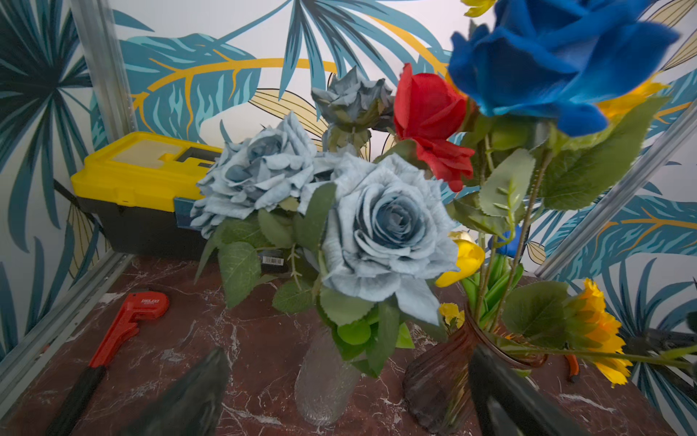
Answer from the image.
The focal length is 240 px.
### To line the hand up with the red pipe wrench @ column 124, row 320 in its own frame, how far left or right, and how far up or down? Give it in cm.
It's 33.7cm left and 20.8cm down in the gripper's frame.

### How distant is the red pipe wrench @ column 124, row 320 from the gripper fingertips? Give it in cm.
44.4cm away.

